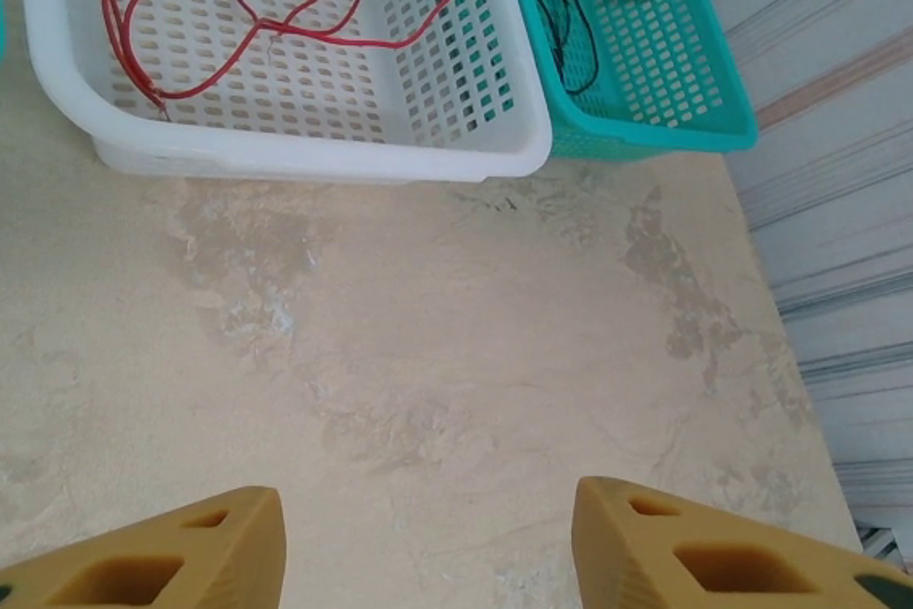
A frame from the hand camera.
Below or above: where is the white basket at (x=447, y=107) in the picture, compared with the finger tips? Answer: above
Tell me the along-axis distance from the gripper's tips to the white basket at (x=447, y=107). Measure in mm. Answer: 349mm
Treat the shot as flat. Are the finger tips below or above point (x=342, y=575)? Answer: above
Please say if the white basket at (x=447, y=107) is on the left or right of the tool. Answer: right
